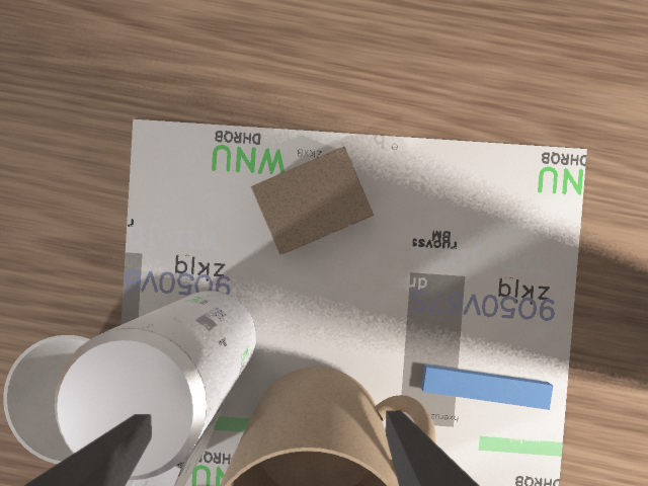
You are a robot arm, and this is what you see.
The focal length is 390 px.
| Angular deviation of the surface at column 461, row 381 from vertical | 90 deg |
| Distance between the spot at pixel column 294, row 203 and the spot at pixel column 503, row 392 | 20 centimetres |
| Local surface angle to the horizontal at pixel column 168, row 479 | 0 deg |
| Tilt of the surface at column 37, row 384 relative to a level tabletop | 55 deg |
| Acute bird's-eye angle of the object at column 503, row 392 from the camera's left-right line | 8 deg |
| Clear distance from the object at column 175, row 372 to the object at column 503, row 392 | 12 centimetres |
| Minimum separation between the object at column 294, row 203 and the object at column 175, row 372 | 5 centimetres |
